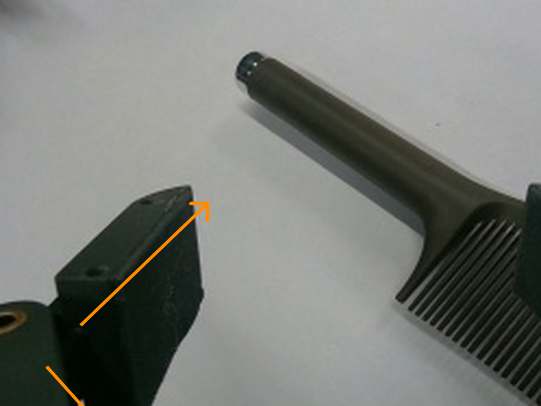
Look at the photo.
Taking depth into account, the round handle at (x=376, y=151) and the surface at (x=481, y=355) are 7.4 cm apart.
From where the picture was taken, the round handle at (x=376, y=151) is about 16.1 cm away.
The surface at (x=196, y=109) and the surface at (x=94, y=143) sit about 5.7 cm from each other.
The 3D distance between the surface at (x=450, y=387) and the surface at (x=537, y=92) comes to 10.6 cm.
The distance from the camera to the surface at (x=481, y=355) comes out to 12.5 cm.
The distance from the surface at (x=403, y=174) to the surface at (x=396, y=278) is 3.4 cm.
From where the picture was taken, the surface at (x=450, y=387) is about 12.5 cm away.
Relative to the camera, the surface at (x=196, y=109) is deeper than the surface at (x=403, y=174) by 7.2 cm.
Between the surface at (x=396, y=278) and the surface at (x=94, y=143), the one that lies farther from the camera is the surface at (x=94, y=143).
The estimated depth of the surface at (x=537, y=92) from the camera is 15.8 cm.
